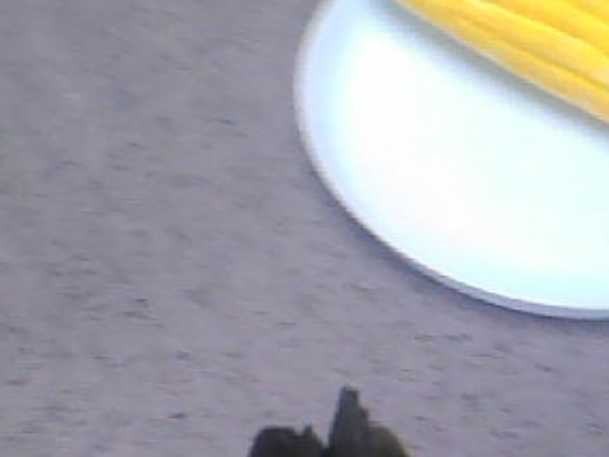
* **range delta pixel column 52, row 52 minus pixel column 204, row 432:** 4 inches.
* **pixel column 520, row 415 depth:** 12 inches.
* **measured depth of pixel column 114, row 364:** 13 inches.
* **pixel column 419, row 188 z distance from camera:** 14 inches.
